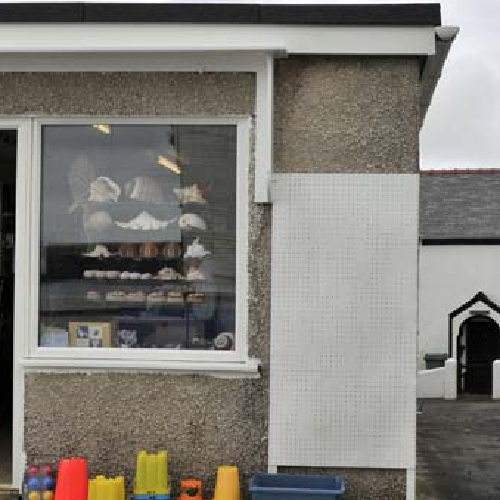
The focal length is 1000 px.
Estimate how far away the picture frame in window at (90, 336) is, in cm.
601.2
